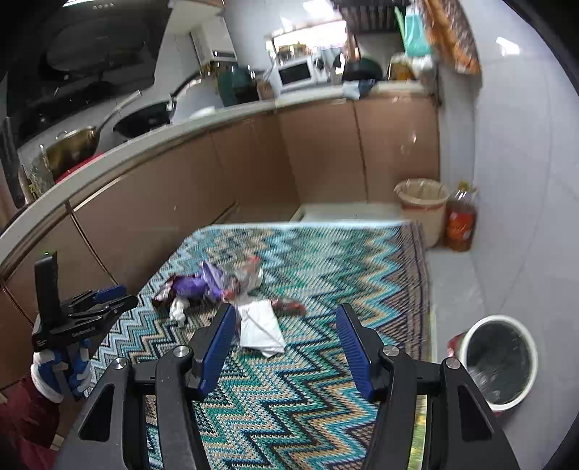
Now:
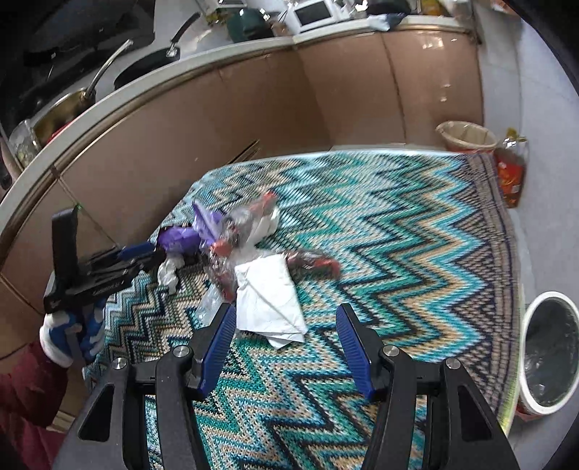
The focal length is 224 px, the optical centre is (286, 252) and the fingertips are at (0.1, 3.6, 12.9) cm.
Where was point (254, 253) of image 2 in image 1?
[248, 299]
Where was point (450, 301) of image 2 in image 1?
[375, 325]
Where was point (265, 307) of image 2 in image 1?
[260, 332]
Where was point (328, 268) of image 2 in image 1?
[297, 309]
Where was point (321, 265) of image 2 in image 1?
[293, 307]
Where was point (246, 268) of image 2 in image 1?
[247, 307]
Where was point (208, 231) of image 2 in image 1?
[214, 283]
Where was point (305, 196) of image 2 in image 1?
[280, 259]
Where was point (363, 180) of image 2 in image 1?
[322, 249]
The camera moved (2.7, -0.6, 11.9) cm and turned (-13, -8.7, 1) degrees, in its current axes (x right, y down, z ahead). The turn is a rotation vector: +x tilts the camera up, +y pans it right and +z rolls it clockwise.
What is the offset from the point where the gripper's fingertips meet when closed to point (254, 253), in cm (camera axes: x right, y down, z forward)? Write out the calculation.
In image 1: (248, 299)
Lens distortion: small
Without the rotation = (248, 299) rotated by (13, 8.7, -1) degrees = (283, 247)
Shift in x = 283 − 254 = 29 px
Pixels from centre = 283 − 286 = -3 px
Depth = (focal length × move right − pixels from centre × move ahead) / shift = (224 × 2.7 − (-3) × 11.9) / 29 = (604.8 − (-35.7)) / 29 = 640.5 / 29 = 22.1 cm
Right of the camera = (x − centre x) × depth / focal length = (254 − 286) × 22.1 / 224 = -3.2 cm
Down from the camera = (y − centre y) × depth / focal length = (253 − 252) × 22.1 / 224 = 0.1 cm
From the fingertips = (right, down, depth) − fingertips = (-3.2, 0.1, 22.1) − (0.1, 3.6, 12.9) = (-3.3, -3.5, 9.2) cm
Between the fingers? no
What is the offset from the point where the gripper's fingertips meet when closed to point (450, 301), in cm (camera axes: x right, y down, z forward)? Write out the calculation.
In image 1: (375, 325)
Lens distortion: too large to triangulate
Depth by eye ≈ 13.8 cm
Right of the camera ≈ 13.0 cm
Down from the camera ≈ 3.9 cm
From the fingertips = (right, down, depth) − fingertips = (13.0, 3.9, 13.8) − (0.1, 3.6, 12.9) = (12.9, 0.3, 0.9) cm
Between the fingers? no
